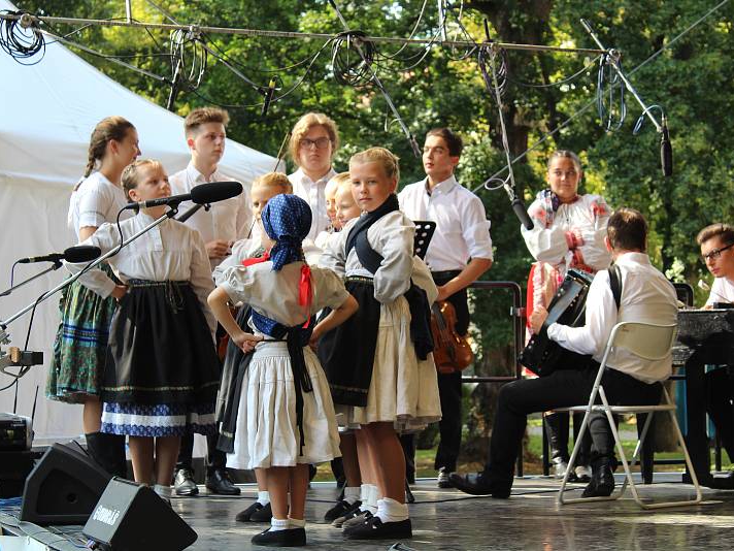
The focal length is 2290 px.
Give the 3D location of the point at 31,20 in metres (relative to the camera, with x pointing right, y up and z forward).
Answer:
(-1.86, 1.41, 12.70)

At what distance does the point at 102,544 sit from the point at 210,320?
2.99 metres

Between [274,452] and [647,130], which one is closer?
[274,452]

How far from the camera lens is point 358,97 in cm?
3019

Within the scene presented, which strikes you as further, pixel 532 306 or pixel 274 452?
pixel 532 306

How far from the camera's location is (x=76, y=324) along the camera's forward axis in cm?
1020

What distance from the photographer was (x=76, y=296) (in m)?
10.3

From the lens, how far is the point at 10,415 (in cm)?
1042

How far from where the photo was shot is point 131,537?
7171 mm

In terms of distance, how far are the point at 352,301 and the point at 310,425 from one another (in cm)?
54

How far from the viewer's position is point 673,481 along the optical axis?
13.1 meters

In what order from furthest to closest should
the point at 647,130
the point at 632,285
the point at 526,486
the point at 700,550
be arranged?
the point at 647,130
the point at 526,486
the point at 632,285
the point at 700,550

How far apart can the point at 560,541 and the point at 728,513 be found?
5.96 feet

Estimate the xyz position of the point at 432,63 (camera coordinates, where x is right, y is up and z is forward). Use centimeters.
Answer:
(84, 272, 2948)

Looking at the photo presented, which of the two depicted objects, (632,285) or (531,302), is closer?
(632,285)

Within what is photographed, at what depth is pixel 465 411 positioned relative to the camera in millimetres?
33147

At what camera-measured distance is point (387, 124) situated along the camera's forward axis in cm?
1450

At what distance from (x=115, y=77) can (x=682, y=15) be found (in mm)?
9962

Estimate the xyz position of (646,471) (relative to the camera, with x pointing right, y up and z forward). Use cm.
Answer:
(153, -107, 1256)

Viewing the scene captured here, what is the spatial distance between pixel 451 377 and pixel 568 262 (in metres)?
1.17

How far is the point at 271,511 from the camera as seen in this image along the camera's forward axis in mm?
9075

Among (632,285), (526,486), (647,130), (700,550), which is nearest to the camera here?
(700,550)

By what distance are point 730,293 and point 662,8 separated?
1331 cm
